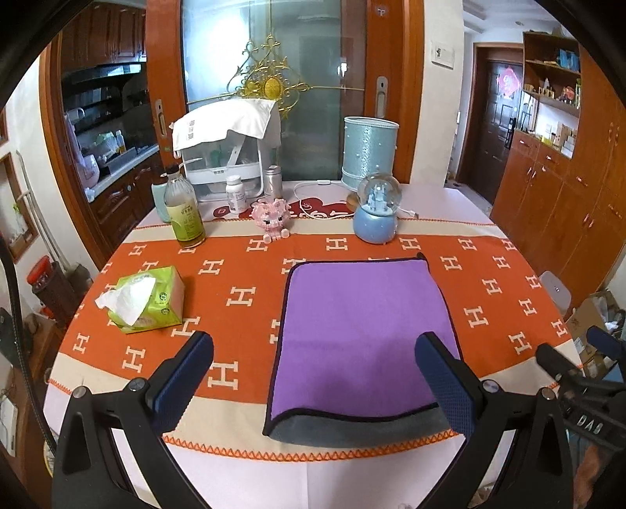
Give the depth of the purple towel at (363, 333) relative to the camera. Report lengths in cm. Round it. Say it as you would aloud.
thirty-six centimetres

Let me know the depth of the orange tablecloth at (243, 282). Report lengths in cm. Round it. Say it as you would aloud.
forty-four centimetres

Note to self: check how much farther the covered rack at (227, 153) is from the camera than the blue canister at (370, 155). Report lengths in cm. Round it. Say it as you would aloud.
ten centimetres

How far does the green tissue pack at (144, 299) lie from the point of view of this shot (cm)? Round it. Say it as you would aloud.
thirty-two centimetres

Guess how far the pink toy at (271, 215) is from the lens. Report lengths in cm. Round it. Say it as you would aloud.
fifty-one centimetres

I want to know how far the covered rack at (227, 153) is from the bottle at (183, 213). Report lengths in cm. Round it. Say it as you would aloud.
twenty-seven centimetres

